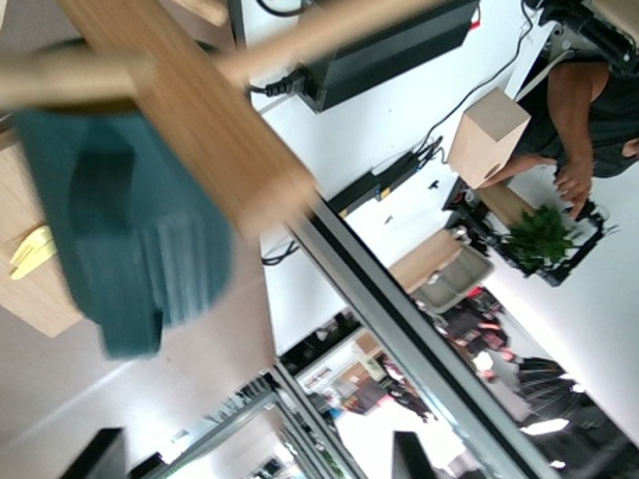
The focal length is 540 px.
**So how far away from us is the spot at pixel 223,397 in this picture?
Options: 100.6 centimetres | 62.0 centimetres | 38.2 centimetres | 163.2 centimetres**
163.2 centimetres

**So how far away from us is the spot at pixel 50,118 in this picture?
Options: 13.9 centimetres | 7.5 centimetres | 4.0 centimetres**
13.9 centimetres

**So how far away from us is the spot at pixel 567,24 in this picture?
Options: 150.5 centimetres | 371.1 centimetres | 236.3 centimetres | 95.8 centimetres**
95.8 centimetres

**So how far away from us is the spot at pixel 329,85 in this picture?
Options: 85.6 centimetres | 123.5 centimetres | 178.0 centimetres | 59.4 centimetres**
59.4 centimetres

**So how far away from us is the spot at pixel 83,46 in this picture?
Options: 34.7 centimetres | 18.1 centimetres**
18.1 centimetres

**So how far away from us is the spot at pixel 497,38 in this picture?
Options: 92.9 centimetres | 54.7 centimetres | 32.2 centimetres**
92.9 centimetres

